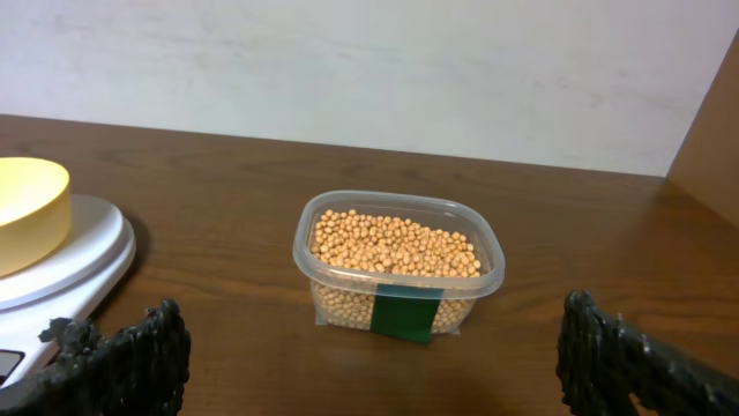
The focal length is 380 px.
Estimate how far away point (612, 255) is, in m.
0.409
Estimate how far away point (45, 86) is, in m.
0.559
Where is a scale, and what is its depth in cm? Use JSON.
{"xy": [58, 289], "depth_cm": 26.7}
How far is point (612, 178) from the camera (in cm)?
59.5
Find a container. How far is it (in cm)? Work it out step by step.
Location: (350, 289)
Endpoints: (294, 254), (503, 271)
Apparent size = √((503 - 294)² + (271 - 254)²) = 210 px
Physical size ≈ 15.0 cm
Depth = focal length × physical size / apparent size = 380 × 15.0 / 210 = 27.1 cm
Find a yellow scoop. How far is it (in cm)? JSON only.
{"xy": [35, 178], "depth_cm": 30.8}
